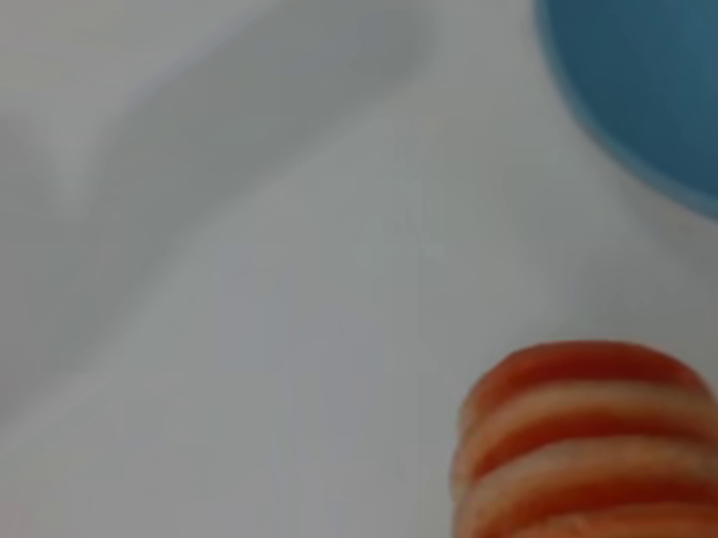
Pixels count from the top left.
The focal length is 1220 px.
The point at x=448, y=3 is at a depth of 36.6 centimetres.
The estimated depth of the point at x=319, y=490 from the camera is 28.6 centimetres.
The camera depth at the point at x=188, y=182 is 35.4 centimetres.
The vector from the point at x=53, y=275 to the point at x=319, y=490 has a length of 11.1 centimetres.
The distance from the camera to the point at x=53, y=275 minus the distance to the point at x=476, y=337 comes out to 5.3 centimetres.
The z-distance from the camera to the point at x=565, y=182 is 31.5 centimetres.
